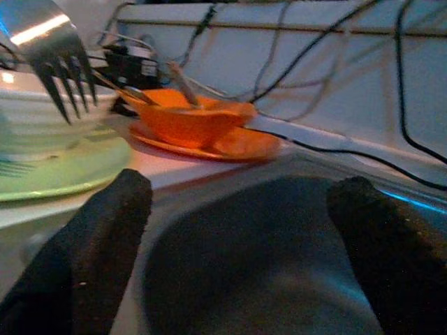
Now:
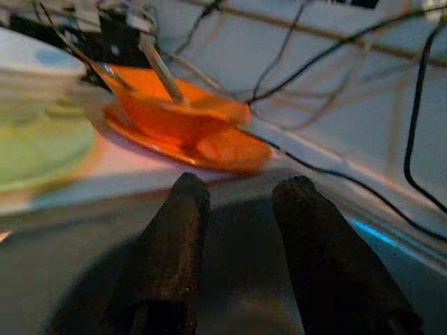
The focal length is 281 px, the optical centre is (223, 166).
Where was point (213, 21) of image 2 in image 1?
[205, 38]
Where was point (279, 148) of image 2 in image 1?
[286, 138]
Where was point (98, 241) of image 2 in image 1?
[157, 217]
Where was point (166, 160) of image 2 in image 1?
[190, 158]
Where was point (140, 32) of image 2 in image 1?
[142, 59]
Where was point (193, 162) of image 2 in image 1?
[214, 158]
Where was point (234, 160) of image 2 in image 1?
[248, 153]
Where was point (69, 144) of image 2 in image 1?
[112, 156]
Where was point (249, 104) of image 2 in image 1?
[252, 103]
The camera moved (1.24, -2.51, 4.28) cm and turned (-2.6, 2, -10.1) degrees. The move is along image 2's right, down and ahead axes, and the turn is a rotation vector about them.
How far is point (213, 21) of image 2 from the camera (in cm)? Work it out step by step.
Same point in image 1: (205, 38)
Lens distortion: small
With the camera's turn undone = (205, 38) rotated by (2.6, -2, 10.1) degrees = (219, 20)
Disparity in x = 219 - 213 = 6 px, too small to triangulate
Depth ~ 54.8 cm
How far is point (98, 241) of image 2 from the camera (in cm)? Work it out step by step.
Same point in image 1: (157, 217)
Lens distortion: small
With the camera's turn undone = (157, 217) rotated by (2.6, -2, 10.1) degrees = (140, 191)
Disparity in y = 191 - 241 = -50 px
Pixels from centre = 191 - 166 = 25 px
Depth = (focal length * move down - pixels from centre * move ahead) / disparity = (281 * (-2.51) - 25 * 4.28) / (-50) = (-705.31 - 107) / (-50) = -812.31 / (-50) = 16.2 cm
